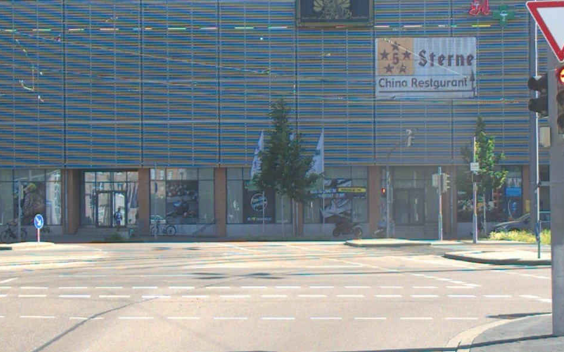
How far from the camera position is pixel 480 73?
2623 inches

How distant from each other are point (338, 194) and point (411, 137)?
6.27 metres

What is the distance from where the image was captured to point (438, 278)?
69.5ft

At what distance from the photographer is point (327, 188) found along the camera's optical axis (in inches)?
2634

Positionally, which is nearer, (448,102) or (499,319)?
(499,319)

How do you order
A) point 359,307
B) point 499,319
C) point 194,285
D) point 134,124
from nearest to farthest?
1. point 499,319
2. point 359,307
3. point 194,285
4. point 134,124

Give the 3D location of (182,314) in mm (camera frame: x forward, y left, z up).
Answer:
(14235, 1482, -1969)

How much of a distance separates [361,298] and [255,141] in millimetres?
49988

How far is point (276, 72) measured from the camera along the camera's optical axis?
66615mm

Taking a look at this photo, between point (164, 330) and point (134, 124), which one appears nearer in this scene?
point (164, 330)

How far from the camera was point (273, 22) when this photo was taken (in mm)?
66716

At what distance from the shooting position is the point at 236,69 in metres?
66.6

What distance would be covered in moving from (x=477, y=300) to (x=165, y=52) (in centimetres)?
5265

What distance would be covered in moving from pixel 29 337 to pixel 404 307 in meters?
6.35

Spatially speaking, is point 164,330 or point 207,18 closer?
point 164,330

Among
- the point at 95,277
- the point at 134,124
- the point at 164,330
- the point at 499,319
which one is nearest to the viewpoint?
the point at 164,330

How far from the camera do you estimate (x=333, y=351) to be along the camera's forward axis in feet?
34.8

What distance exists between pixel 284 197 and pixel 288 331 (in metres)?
54.3

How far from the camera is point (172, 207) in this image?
6691cm

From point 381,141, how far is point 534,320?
175 feet

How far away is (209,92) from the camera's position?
66656 millimetres

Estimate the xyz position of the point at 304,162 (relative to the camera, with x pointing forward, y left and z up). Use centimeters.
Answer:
(5710, -134, 78)

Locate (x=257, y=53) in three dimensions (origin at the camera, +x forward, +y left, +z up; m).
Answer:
(66.70, 1.70, 8.12)
